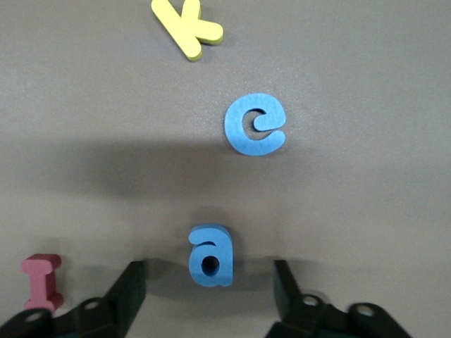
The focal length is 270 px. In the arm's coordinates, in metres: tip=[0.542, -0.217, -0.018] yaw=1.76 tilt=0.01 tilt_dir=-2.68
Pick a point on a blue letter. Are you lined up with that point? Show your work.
Blue letter: at (212, 253)
Going straight down, the gripper lands at: (209, 269)
Gap right in the picture: about 0.003 m
Gap up in the picture: about 0.018 m
Picture right, in the arm's axes = (cos(yaw), sin(yaw)) = (cos(1.76), sin(1.76)) = (-0.188, 0.982)
Picture up, in the arm's axes = (-sin(yaw), cos(yaw)) = (-0.982, -0.188)
Move = gap right * picture right + gap up * picture up = 0.003 * (-0.188, 0.982) + 0.018 * (-0.982, -0.188) = (-0.018, 0.000) m
Target = tip + move = (0.542, -0.217) + (-0.018, 0.000) = (0.524, -0.217) m
Length of the move = sqrt((-0.018)^2 + 0.000^2) = 0.018 m
Lined up (within 0.02 m)? 0.018 < 0.02, so yes
